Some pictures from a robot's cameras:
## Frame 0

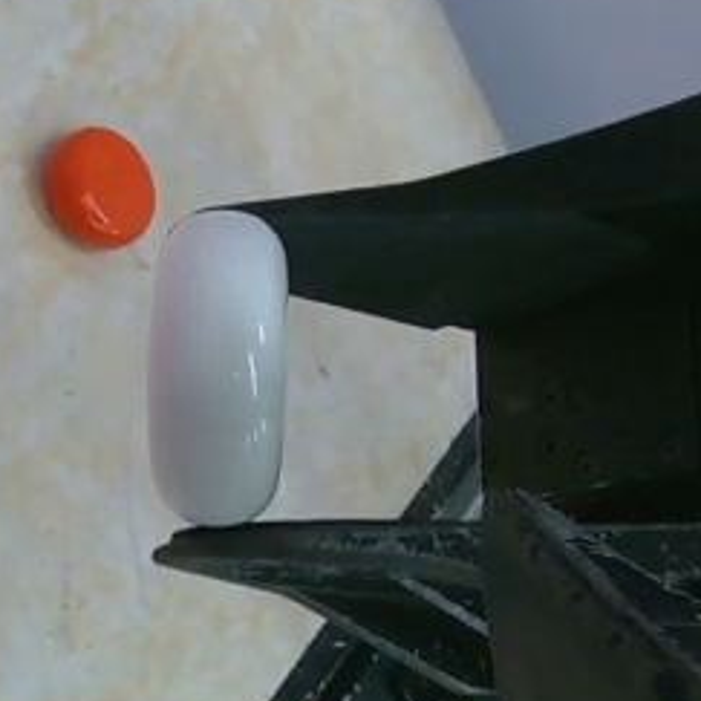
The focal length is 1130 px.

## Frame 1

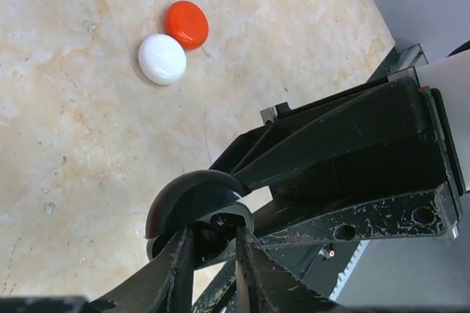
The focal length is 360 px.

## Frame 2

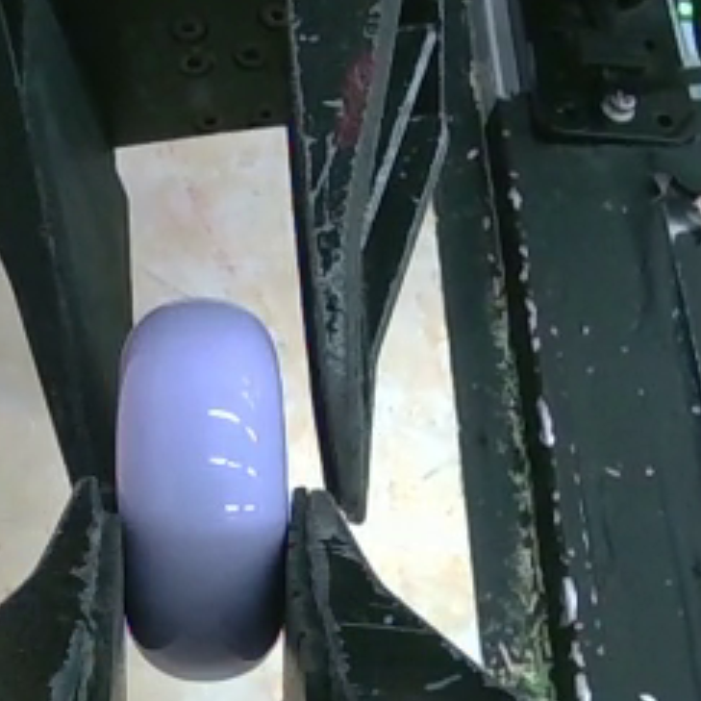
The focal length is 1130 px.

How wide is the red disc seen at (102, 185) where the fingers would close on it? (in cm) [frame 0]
Something like 4.7 cm.

